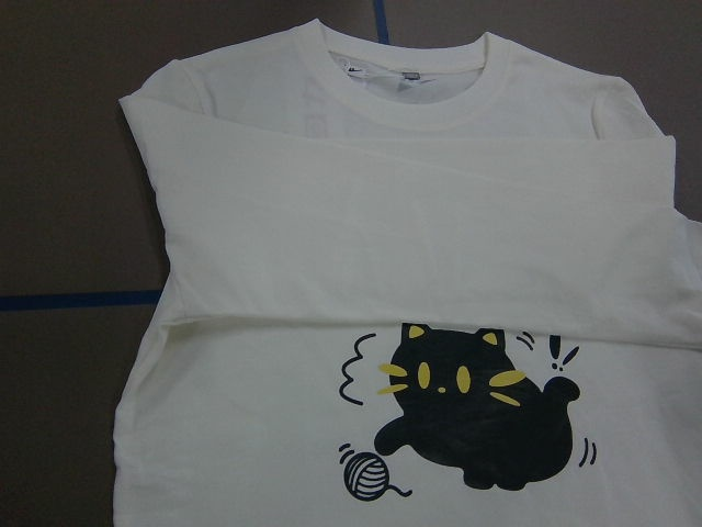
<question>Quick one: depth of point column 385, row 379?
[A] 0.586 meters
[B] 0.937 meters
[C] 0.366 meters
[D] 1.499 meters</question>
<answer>[C]</answer>
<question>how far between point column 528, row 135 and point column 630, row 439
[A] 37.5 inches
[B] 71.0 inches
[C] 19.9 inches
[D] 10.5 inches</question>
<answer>[D]</answer>
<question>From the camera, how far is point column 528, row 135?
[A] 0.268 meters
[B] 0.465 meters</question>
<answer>[B]</answer>
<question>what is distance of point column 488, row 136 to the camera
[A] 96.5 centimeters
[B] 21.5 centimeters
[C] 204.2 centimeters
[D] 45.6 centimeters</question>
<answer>[D]</answer>
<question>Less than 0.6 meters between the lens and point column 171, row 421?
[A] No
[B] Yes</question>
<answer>[B]</answer>
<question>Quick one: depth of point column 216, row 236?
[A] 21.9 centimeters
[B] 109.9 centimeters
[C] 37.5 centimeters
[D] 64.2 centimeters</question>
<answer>[C]</answer>
